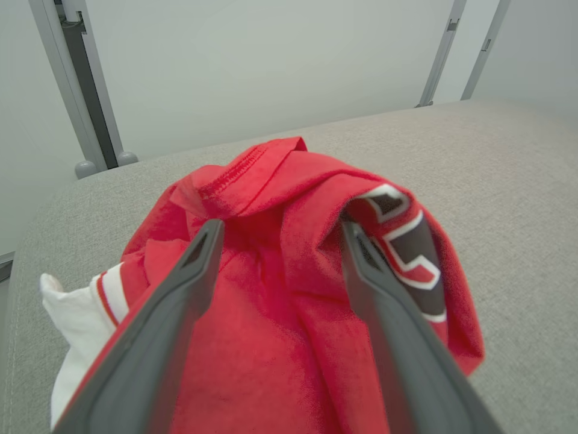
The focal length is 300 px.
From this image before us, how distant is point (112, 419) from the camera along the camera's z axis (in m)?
0.051

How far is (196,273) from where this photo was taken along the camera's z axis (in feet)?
0.264

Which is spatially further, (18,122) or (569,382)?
(18,122)

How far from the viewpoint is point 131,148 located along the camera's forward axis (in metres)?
0.620

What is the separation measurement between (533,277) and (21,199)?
2.611 feet

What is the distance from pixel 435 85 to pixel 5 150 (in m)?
1.293

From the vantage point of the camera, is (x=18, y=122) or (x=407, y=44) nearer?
(x=18, y=122)

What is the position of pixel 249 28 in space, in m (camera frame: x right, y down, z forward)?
(-0.084, -0.400, 0.610)

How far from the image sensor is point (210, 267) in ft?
0.286

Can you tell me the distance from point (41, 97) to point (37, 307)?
44.2 centimetres

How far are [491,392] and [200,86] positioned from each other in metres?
0.672

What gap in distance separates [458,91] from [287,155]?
117.7cm

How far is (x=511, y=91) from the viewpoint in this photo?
2.901 ft

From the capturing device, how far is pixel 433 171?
0.376 metres

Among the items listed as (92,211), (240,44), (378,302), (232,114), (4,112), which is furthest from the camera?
(232,114)

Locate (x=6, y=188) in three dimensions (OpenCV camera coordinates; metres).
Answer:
(-0.529, -0.052, 0.519)

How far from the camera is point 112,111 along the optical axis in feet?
1.827

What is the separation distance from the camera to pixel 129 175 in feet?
1.160

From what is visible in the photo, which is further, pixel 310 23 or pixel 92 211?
pixel 310 23

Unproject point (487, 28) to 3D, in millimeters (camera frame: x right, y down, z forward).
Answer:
(620, -589, 891)

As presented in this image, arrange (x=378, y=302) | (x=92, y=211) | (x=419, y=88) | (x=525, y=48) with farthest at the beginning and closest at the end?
1. (x=419, y=88)
2. (x=525, y=48)
3. (x=92, y=211)
4. (x=378, y=302)

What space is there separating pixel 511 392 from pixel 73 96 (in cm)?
70.2

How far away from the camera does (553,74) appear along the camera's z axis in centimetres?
77.7
